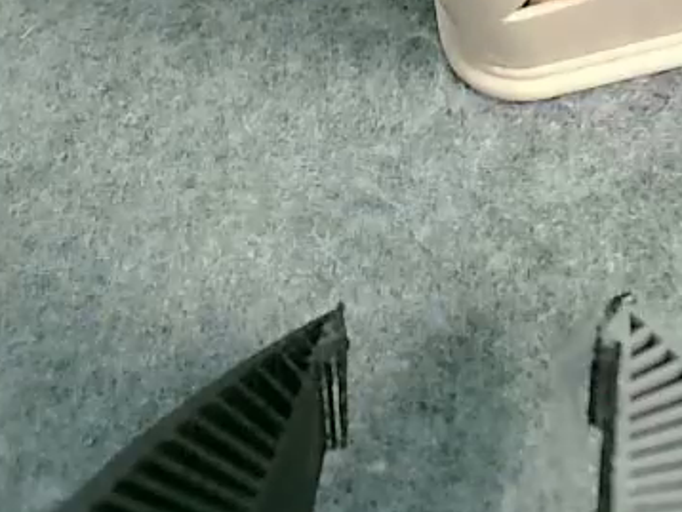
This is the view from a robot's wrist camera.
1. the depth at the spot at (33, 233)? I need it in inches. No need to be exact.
approximately 8 inches
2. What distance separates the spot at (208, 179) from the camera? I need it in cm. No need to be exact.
approximately 19 centimetres
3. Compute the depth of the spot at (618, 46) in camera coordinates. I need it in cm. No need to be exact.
approximately 16 centimetres
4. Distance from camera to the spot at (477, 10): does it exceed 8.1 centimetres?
yes
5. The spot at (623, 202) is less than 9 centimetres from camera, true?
no
